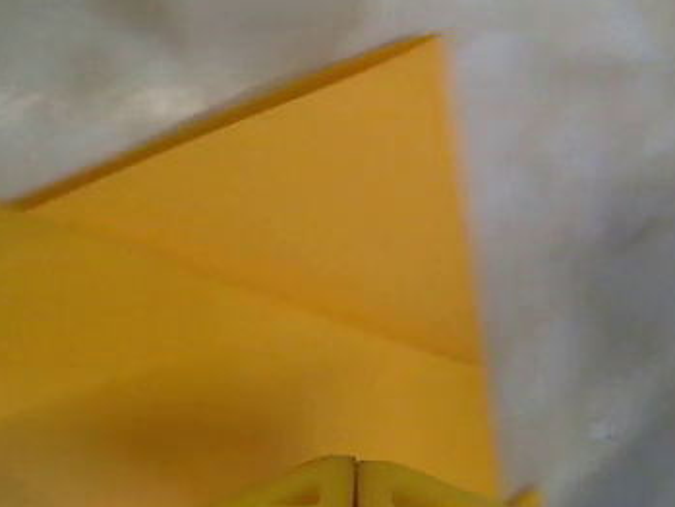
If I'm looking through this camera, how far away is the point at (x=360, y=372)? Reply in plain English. The point at (x=360, y=372) appears at a camera distance of 115 millimetres.
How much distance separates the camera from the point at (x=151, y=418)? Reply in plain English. From the lens, the point at (x=151, y=418) is about 92 millimetres away.
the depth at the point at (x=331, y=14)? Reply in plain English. From the lens, the point at (x=331, y=14) is about 99 millimetres away.
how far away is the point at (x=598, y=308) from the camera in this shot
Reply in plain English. The point at (x=598, y=308) is at a depth of 164 millimetres.
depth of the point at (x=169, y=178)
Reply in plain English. The camera sees the point at (x=169, y=178) at a depth of 88 millimetres.
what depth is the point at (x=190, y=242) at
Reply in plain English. The depth of the point at (x=190, y=242) is 91 millimetres.
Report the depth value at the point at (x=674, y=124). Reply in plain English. The point at (x=674, y=124) sits 171 millimetres from the camera.
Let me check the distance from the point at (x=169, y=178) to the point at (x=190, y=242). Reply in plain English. Between the point at (x=169, y=178) and the point at (x=190, y=242), the distance is 8 millimetres.
